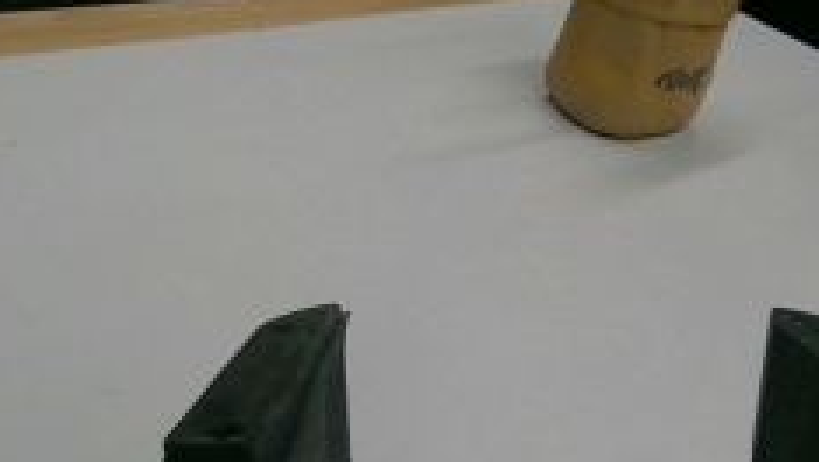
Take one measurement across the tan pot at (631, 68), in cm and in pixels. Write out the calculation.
Physical size ≈ 7.6 cm
Edge pixels: (572, 11), (715, 66)
Size in pixels = √((715 − 572)² + (66 − 11)²) = 153 px
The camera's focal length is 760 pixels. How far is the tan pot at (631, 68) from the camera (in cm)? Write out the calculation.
Distance = focal length × physical size / size in pixels = 760 × 7.6 / 153 = 37.8 cm
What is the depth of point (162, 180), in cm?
28.4
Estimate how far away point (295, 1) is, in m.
0.50
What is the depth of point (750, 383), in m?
0.26
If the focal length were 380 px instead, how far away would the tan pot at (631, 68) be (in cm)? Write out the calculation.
Distance = focal length × physical size / size in pixels = 380 × 7.6 / 153 = 18.9 cm
